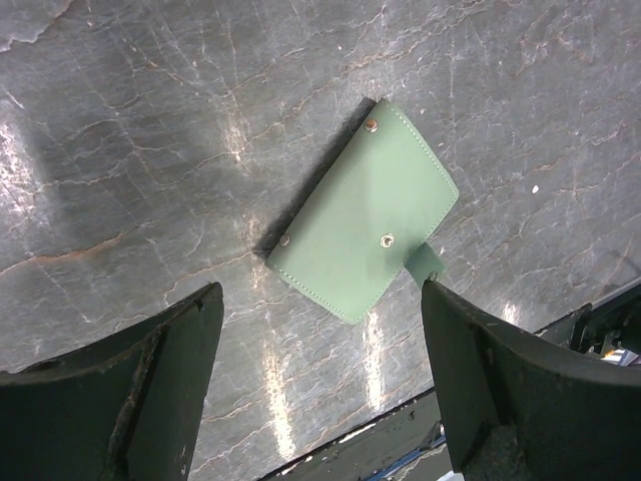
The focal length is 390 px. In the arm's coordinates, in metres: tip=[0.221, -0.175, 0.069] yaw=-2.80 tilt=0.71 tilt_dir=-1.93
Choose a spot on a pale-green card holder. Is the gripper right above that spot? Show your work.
Pale-green card holder: pixel (364, 225)
Going straight down, the gripper lands at: (263, 244)
Offset right in the picture ≈ 0.052 m
Offset up in the picture ≈ 0.006 m
Picture right, in the arm's axes = (cos(yaw), sin(yaw)) = (cos(-2.80), sin(-2.80)) = (-0.942, -0.335)
Picture up, in the arm's axes = (-sin(yaw), cos(yaw)) = (0.335, -0.942)
Move = offset right * picture right + offset up * picture up = 0.052 * (-0.942, -0.335) + 0.006 * (0.335, -0.942) = (-0.047, -0.023) m
Goal = tip + move = (0.221, -0.175) + (-0.047, -0.023) = (0.174, -0.198) m
Length of the move = sqrt((-0.047)^2 + (-0.023)^2) = 0.052 m
Lined up (within 0.02 m)? 0.052 >= 0.02, so no
